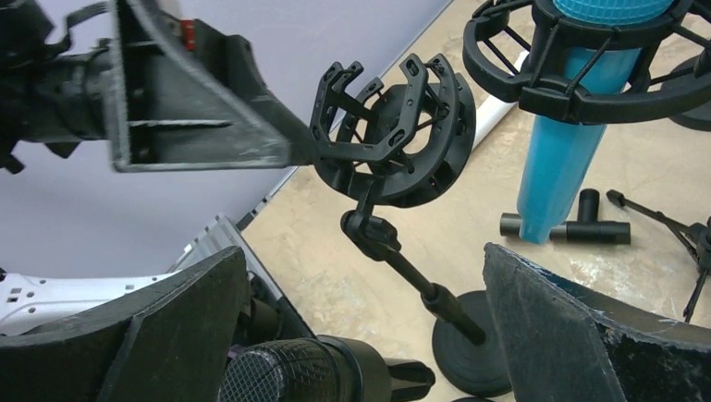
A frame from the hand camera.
From where this photo was taken, how far away is the black shock mount seen at (631,109), in inches? Reply in plain English. Depth: 5.1 inches.
What's the range from the camera to the surface at (467,208), in inches? Reply in plain English. The surface at (467,208) sits about 20.7 inches away.
Quick one: depth of the surface at (169,160), in inches? Reply in plain English. Its depth is about 8.2 inches.
Can you tell how far the surface at (291,52) is from the camera, in inches? Reply in plain English. Around 28.4 inches.
Checking: how far is the black shock mount seen at (631,109) from the surface at (194,289), in inches? Reply in plain English. Roughly 5.7 inches in a straight line.
The surface at (152,324) is how far from the camera, in inches? Reply in plain English. The depth is 3.3 inches.
